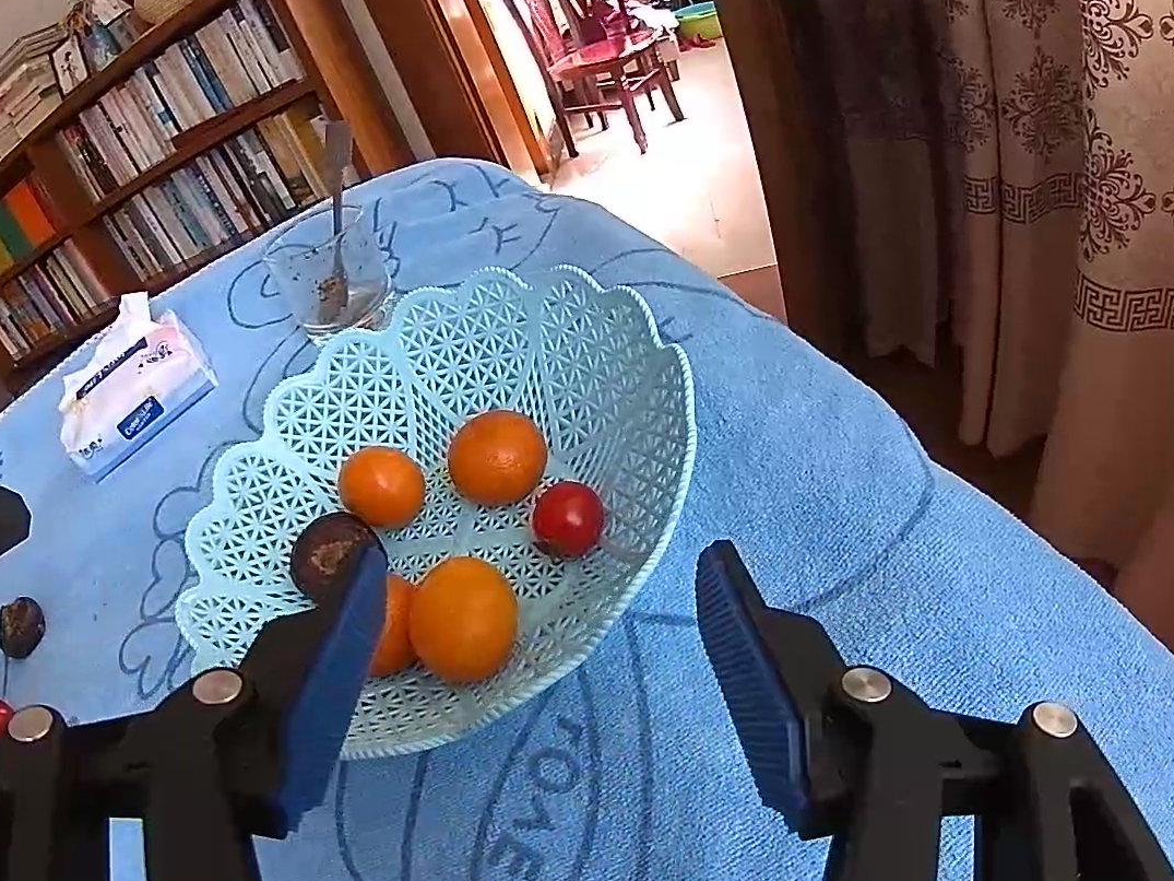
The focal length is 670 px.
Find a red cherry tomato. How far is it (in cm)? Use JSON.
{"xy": [569, 516], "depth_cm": 23.1}
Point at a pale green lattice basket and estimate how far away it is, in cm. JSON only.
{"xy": [498, 338], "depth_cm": 30.6}
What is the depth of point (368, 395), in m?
0.32
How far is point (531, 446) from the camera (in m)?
0.26
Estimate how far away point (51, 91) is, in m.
1.16
